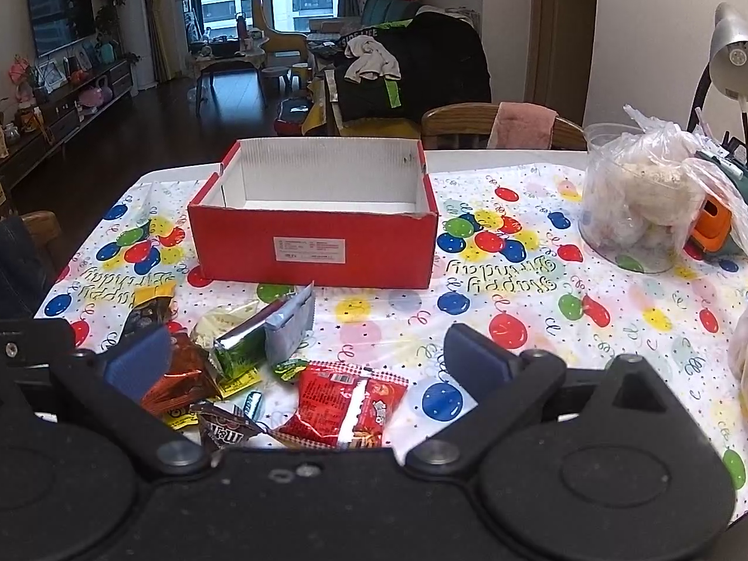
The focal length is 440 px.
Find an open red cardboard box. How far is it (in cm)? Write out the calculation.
Pixel: (313, 249)
Edges: (188, 209), (438, 214)
Apparent span = √((438 − 188)² + (214 − 209)²) = 250 px
Actual span ≈ 27.8 cm
Depth = focal length × actual span ÷ apparent span = 440 × 27.8 ÷ 250 = 48.9 cm
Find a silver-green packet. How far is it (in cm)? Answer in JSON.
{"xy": [261, 337], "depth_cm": 41.0}
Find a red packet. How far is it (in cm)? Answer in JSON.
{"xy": [349, 407], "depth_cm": 34.3}
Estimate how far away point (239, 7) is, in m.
4.668
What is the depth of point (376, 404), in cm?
34.7
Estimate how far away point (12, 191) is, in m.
2.447
